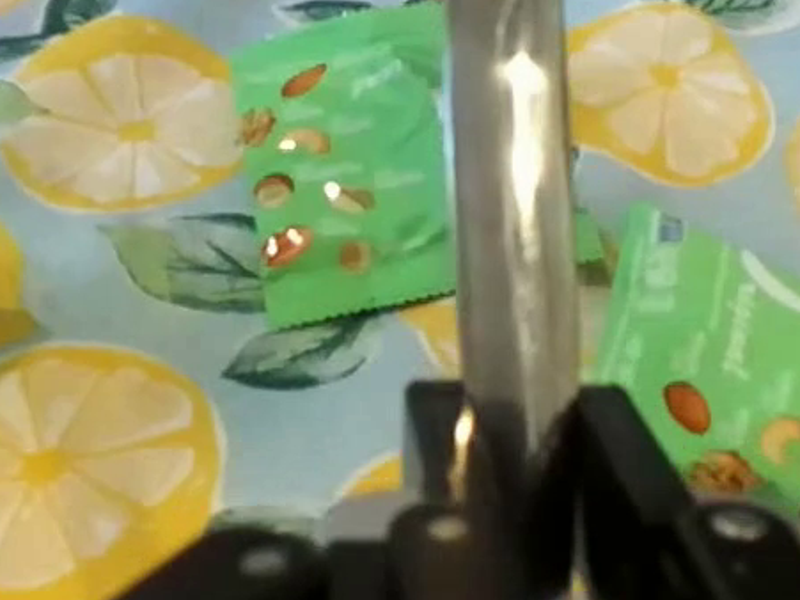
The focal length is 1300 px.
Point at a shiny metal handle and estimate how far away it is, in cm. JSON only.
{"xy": [502, 4], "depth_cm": 15.9}
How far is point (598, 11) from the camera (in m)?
0.41
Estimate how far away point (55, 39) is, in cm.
38.9
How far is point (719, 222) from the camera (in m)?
0.35
